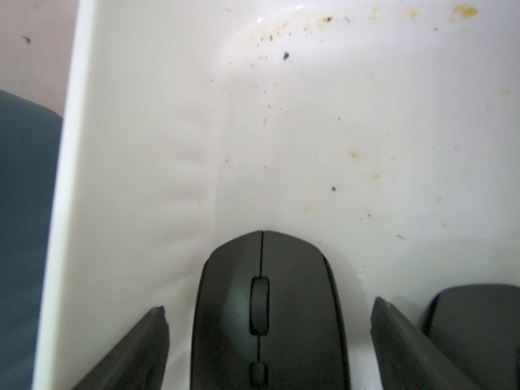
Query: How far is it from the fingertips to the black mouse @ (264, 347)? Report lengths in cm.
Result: 0.8
